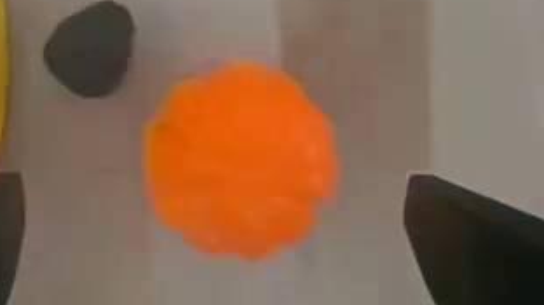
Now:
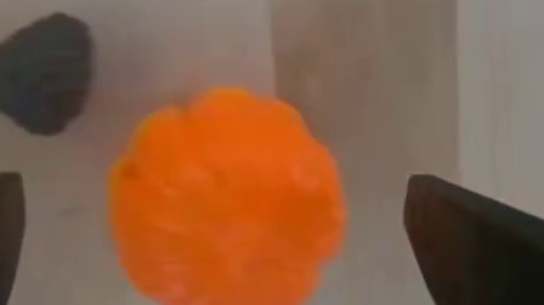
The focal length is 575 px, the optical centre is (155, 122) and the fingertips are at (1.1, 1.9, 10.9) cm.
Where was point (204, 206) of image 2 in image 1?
[222, 156]
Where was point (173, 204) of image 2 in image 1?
[197, 155]
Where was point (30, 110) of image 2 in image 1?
[81, 78]
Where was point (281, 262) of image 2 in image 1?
[283, 205]
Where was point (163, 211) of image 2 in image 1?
[188, 161]
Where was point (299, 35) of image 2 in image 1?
[298, 26]
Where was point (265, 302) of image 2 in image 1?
[269, 240]
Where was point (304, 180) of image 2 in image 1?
[303, 139]
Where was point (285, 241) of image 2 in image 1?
[287, 189]
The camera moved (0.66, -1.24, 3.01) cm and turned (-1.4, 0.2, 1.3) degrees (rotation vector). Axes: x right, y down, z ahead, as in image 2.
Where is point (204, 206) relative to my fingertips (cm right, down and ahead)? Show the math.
In image 1: (222, 156)
Lens distortion: small
Corrected for the turn = (222, 156) rotated by (1.4, -0.2, -1.3) degrees = (220, 140)
Parallax in y = 140 - 206 = -66 px
Pixels from centre = 140 - 122 = 18 px
Depth = (focal length * move down - pixels from centre * move ahead) / parallax = (575 * (-1.24) - 18 * 3.01) / (-66) = (-713 - 54.18) / (-66) = -767.18 / (-66) = 11.6 cm
Right of the camera = (x - centre x) * depth / focal length = (204 - 155) * 11.6 / 575 = 1.0 cm
Down from the camera = (y - centre y) * depth / focal length = (206 - 122) * 11.6 / 575 = 1.7 cm
Offset = (right, down, depth) - fingertips = (1.0, 1.7, 11.6) - (1.1, 1.9, 10.9) = (-0.1, -0.2, 0.7) cm
Between the fingers? maybe
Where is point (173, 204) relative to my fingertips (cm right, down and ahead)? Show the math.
In image 1: (197, 155)
Lens distortion: small
Corrected for the turn = (197, 155) rotated by (1.4, -0.2, -1.3) degrees = (196, 140)
Parallax in y = 140 - 204 = -64 px
Pixels from centre = 140 - 122 = 18 px
Depth = (focal length * move down - pixels from centre * move ahead) / parallax = (575 * (-1.24) - 18 * 3.01) / (-64) = (-713 - 54.18) / (-64) = -767.18 / (-64) = 12.0 cm
Right of the camera = (x - centre x) * depth / focal length = (173 - 155) * 12.0 / 575 = 0.4 cm
Down from the camera = (y - centre y) * depth / focal length = (204 - 122) * 12.0 / 575 = 1.7 cm
Offset = (right, down, depth) - fingertips = (0.4, 1.7, 12.0) - (1.1, 1.9, 10.9) = (-0.7, -0.2, 1.1) cm
Between the fingers? maybe
